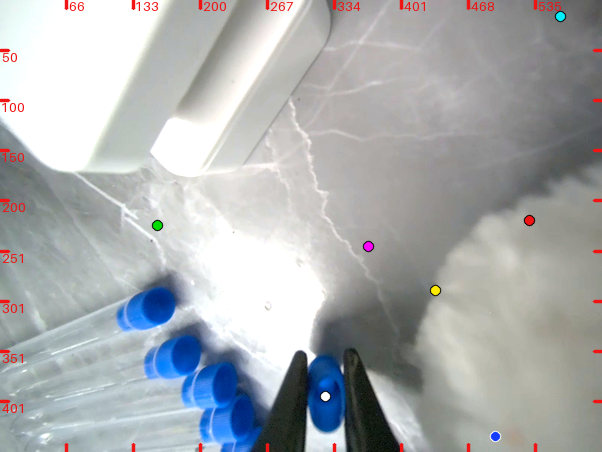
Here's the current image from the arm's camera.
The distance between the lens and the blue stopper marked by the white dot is 9.4 cm.
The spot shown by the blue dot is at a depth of 8.7 cm.
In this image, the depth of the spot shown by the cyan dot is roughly 6.2 cm.
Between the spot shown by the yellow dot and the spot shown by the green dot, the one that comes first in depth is the spot shown by the yellow dot.
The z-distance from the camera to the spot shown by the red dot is 7.2 cm.
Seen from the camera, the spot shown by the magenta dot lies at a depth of 8.9 cm.
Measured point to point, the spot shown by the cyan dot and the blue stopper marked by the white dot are 13.0 cm apart.
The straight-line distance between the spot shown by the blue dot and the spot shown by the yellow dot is 5.4 cm.
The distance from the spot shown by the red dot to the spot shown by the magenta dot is 4.8 cm.
